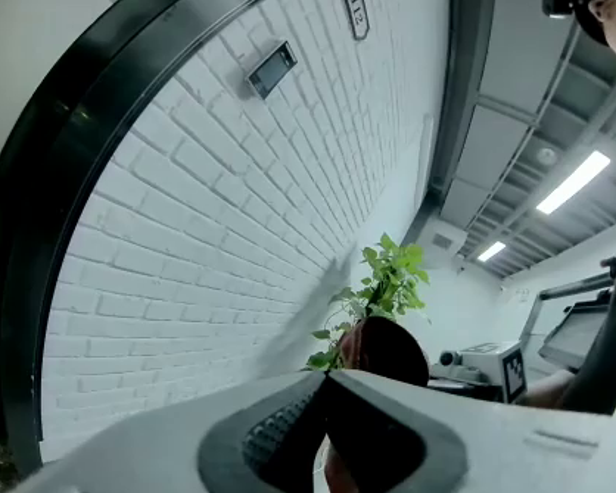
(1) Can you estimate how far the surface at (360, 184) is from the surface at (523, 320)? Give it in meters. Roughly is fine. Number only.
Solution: 4.3
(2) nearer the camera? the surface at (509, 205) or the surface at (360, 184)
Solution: surface at (360, 184)
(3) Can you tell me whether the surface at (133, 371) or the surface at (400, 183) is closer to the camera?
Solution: surface at (133, 371)
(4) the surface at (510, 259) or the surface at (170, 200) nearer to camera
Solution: surface at (170, 200)
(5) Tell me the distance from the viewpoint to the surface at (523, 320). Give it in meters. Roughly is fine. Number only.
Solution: 2.8
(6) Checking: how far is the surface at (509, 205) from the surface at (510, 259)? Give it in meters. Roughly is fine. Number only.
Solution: 1.7
